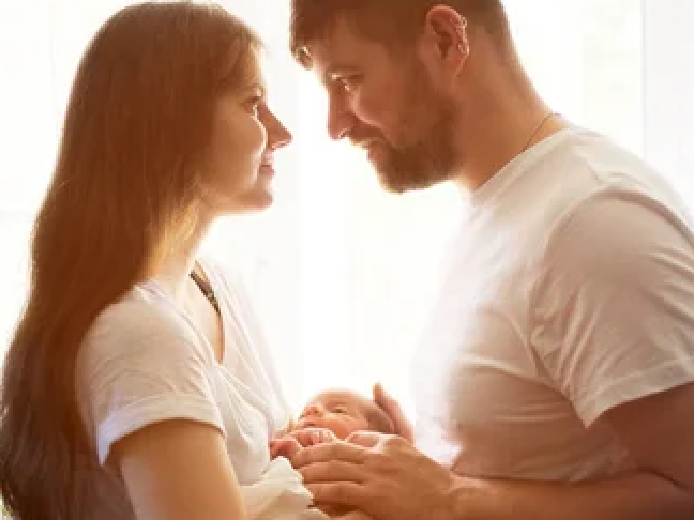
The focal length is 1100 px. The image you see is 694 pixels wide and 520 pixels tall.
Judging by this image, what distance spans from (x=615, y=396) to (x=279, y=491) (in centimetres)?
36

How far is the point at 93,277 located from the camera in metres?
1.15

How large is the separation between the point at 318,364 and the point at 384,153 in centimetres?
65

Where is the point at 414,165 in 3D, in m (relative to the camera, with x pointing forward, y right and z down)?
(1.48, 0.09, -0.13)

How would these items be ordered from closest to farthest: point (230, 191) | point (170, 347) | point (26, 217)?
1. point (170, 347)
2. point (230, 191)
3. point (26, 217)

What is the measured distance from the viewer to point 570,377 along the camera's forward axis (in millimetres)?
1150

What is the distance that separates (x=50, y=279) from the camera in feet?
3.89

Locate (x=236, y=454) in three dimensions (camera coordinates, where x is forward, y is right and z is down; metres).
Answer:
(1.18, -0.12, 0.21)

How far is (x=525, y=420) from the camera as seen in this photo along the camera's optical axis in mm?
1221

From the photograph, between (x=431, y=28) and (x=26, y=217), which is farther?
(x=26, y=217)

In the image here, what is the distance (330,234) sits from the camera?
206cm

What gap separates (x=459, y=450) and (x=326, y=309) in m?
0.79

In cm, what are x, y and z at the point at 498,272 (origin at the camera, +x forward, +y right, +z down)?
(125, 17, 1)

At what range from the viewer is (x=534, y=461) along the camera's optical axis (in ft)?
4.05

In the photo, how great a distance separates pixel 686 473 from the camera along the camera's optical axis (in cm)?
111

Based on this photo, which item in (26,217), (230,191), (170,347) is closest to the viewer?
(170,347)

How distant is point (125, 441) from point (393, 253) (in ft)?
3.39

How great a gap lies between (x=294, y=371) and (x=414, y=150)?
68 cm

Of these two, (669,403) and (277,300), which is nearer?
(669,403)

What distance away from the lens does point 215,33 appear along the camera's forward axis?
127 cm

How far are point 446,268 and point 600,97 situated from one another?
852 mm

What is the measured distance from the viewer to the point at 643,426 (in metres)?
1.12

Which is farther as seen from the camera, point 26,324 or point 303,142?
point 303,142
